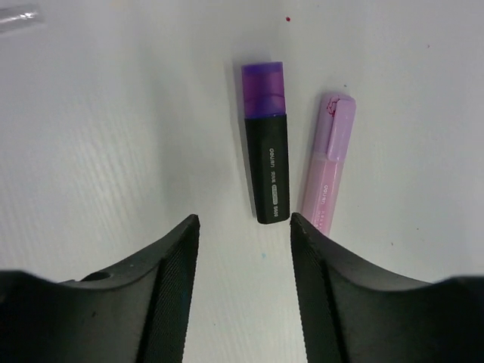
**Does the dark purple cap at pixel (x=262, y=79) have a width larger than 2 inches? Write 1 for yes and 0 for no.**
0

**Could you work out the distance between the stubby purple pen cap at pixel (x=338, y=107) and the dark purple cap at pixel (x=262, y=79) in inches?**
2.1 inches

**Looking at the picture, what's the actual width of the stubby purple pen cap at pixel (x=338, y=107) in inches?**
0.9 inches

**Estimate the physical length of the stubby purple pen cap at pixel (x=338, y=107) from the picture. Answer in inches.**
1.7 inches

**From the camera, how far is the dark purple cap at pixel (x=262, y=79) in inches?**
7.0 inches

